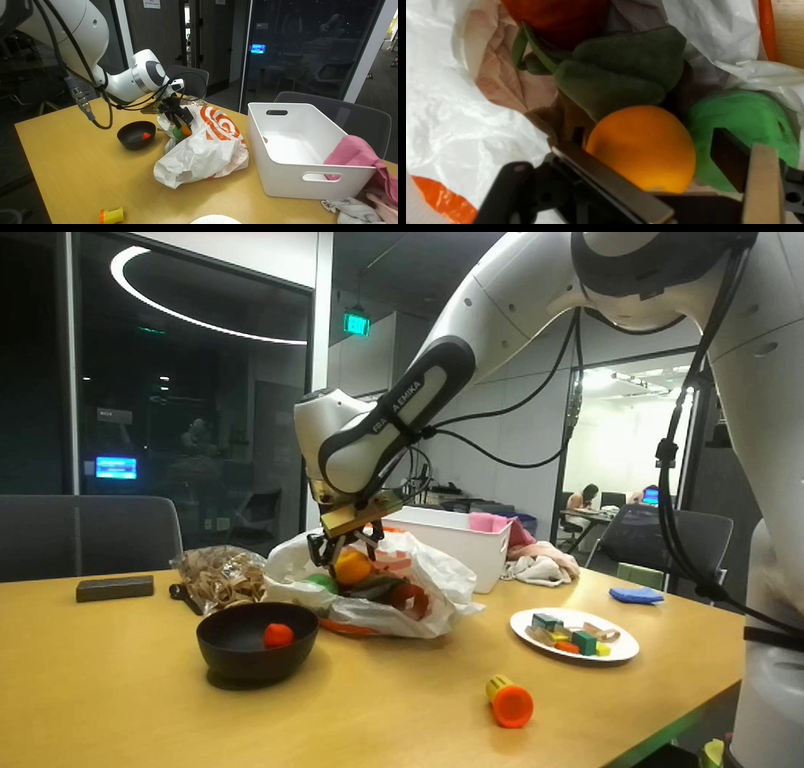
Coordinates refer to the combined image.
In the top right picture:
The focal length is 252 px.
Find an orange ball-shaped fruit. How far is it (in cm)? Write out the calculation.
Pixel: (642, 148)
Endpoints: (605, 116), (693, 176)
Apparent span = √((693 − 605)² + (176 − 116)²) = 107 px
Physical span ≈ 6.1 cm
Depth = focal length × physical span ÷ apparent span = 252 × 6.1 ÷ 107 = 14.4 cm
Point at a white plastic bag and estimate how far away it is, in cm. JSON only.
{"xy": [467, 128], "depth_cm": 14.8}
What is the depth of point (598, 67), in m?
0.17
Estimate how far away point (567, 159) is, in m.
0.11
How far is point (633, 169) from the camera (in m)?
0.13
